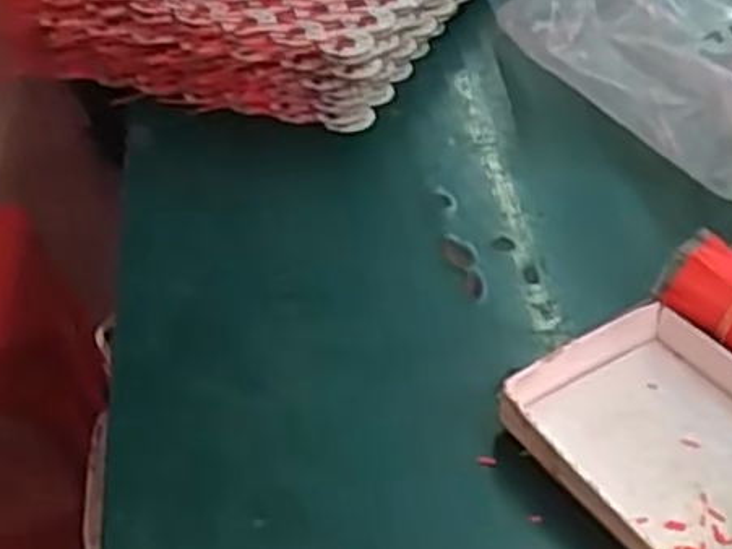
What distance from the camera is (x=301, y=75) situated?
0.57 m

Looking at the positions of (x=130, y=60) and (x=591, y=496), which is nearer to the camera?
(x=591, y=496)

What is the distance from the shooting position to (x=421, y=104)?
2.005 feet

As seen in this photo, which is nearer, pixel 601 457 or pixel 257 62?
pixel 601 457

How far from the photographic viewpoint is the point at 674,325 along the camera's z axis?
17.19 inches

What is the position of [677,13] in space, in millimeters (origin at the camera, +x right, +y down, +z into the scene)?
(185, -154, 605)

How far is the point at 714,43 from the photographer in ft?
1.94

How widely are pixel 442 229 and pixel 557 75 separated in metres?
0.13

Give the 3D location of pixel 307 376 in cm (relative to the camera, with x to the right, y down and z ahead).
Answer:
(-2.5, 4.4, 44.3)

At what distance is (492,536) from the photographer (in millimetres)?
378

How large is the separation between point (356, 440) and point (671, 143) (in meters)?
0.26

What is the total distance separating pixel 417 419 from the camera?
42.1cm

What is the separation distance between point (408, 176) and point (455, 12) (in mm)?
156

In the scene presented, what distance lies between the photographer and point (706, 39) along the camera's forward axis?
599 millimetres

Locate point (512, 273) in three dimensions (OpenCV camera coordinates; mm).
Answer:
(70, 0, 489)

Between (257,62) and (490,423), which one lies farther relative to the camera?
(257,62)

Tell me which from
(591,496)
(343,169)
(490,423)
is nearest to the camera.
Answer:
(591,496)

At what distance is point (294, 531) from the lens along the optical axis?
385 mm

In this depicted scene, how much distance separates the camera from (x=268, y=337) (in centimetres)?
46.2

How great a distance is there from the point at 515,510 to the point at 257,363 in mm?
131

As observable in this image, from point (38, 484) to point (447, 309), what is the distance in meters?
0.81

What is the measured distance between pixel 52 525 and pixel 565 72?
83.2 cm

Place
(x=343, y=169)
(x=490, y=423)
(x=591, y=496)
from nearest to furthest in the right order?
(x=591, y=496) < (x=490, y=423) < (x=343, y=169)
